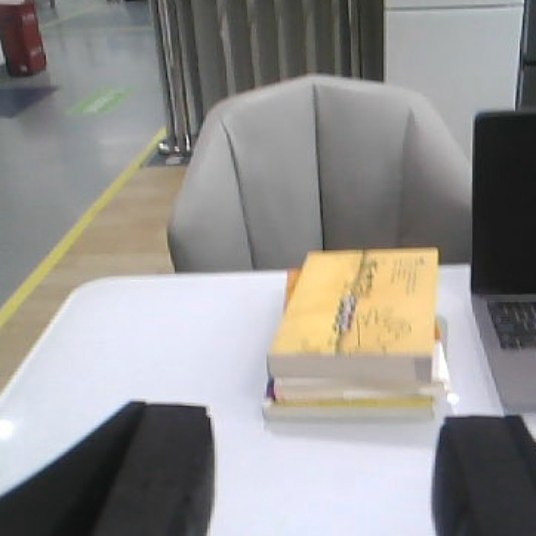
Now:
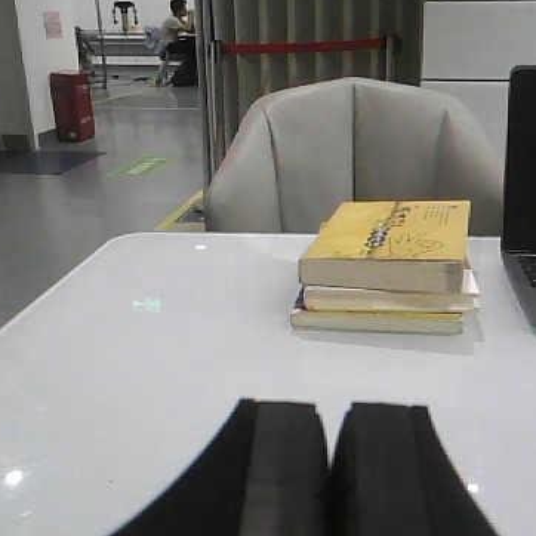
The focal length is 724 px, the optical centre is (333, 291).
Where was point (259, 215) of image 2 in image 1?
[226, 237]
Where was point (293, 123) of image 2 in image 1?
[254, 132]
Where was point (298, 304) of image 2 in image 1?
[269, 392]
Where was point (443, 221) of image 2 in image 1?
[411, 286]
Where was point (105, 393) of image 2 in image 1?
hidden
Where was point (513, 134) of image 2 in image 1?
[478, 179]
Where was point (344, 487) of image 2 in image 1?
on the gripper
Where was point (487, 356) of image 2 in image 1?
hidden
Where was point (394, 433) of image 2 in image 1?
on the gripper
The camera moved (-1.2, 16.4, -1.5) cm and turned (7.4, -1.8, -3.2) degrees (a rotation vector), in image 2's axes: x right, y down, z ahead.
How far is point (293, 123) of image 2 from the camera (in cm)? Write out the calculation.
Match in image 1: (254, 132)
Lens distortion: small
Corrected for the turn = (254, 132) rotated by (-7.4, 1.8, 3.2) degrees = (285, 225)
Shift in y = 225 − 123 = 102 px
Pixels from centre = 225 − 291 = -66 px
Depth = (focal length × move down − pixels from centre × move ahead) ÷ shift = (724 × 16.4 − (-66) × (-1.5)) ÷ 102 = (11873.6 − 99) ÷ 102 = 11774.6 ÷ 102 = 115.4 cm
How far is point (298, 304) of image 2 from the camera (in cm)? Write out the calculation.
Match in image 1: (269, 392)
Lens distortion: small
Corrected for the turn = (269, 392) rotated by (-7.4, 1.8, 3.2) degrees = (282, 486)
Shift in y = 486 − 304 = 182 px
Pixels from centre = 486 − 291 = 195 px
Depth = (focal length × move down − pixels from centre × move ahead) ÷ shift = (724 × 16.4 − 195 × (-1.5)) ÷ 182 = (11873.6 − (-292.5)) ÷ 182 = 12166.1 ÷ 182 = 66.8 cm
